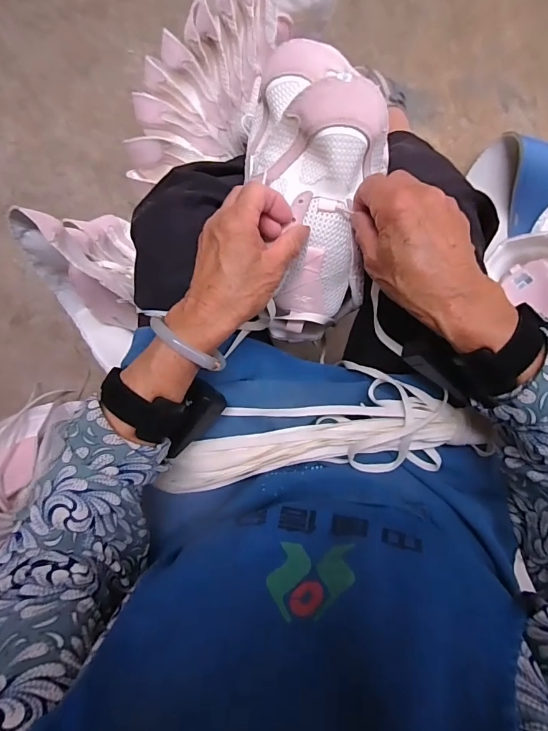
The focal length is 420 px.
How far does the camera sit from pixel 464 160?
73.8cm

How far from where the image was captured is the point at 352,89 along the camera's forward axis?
0.312m

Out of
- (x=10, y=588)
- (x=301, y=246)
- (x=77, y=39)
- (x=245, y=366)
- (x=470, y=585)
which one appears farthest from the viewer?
(x=77, y=39)

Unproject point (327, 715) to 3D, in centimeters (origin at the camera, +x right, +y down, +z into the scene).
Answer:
(2.8, 18.1, 21.8)

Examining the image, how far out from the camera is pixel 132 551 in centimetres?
35.3

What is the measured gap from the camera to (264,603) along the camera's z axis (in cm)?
29.1

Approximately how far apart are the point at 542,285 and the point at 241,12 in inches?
21.02

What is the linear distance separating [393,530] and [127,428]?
0.219 m

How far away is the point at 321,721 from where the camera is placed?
216mm

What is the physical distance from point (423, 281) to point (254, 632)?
25.2 cm

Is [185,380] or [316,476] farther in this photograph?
[316,476]

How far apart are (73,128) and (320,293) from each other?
60.0 cm

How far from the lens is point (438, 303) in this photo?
279 mm

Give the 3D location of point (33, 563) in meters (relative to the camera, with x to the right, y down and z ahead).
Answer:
(-0.157, 0.130, 0.276)

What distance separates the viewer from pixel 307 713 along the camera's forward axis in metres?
0.220

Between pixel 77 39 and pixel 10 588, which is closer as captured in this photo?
pixel 10 588

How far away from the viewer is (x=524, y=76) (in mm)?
742

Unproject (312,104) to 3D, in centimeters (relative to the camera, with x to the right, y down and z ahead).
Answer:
(3.0, -19.8, 32.1)

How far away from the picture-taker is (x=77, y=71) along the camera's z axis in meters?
0.697

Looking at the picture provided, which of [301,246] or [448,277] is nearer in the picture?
[448,277]

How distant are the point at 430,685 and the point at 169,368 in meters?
0.249

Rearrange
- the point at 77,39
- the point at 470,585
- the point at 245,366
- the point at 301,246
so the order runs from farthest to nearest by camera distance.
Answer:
the point at 77,39 → the point at 245,366 → the point at 301,246 → the point at 470,585

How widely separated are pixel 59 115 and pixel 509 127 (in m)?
0.771
